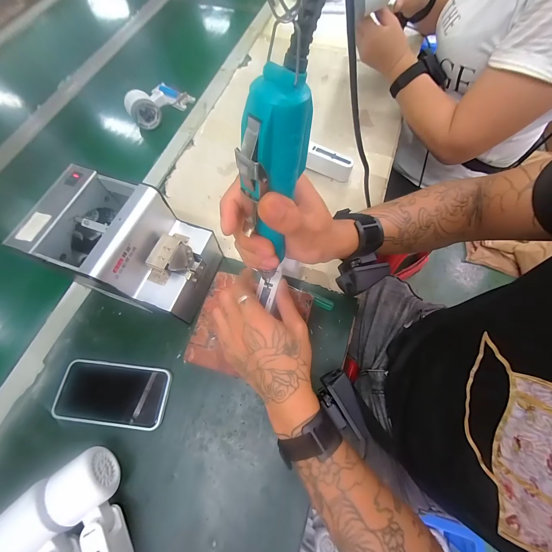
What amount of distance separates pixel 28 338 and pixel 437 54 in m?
1.77

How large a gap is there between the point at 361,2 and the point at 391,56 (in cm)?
9.8

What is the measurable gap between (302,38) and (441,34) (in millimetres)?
558

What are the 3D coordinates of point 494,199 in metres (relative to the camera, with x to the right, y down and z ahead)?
(0.251, -0.088, 0.291)

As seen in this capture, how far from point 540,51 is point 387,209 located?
0.31 m

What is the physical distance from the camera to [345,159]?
445 millimetres

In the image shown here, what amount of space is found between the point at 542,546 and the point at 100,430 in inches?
17.35

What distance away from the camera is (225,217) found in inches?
7.90

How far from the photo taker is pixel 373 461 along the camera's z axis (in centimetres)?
42.8

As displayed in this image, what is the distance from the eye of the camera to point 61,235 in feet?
0.96

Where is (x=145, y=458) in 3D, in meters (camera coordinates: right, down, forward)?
(-0.163, 0.228, 0.316)

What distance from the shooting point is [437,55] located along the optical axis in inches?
18.58

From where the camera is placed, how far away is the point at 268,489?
11.87 inches

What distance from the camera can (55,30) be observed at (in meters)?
0.90

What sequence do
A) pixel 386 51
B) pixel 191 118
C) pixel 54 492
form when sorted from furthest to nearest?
pixel 191 118
pixel 386 51
pixel 54 492

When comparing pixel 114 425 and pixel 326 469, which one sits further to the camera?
pixel 114 425

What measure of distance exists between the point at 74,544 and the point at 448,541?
0.73 metres

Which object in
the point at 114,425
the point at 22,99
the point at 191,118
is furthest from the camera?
the point at 22,99

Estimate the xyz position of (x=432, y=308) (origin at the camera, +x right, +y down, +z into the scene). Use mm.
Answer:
(317, 66, 510)

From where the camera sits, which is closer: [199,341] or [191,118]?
[199,341]

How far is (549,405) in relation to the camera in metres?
0.20

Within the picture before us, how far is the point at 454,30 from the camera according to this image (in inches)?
17.33

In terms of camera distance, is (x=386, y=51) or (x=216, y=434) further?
(x=386, y=51)
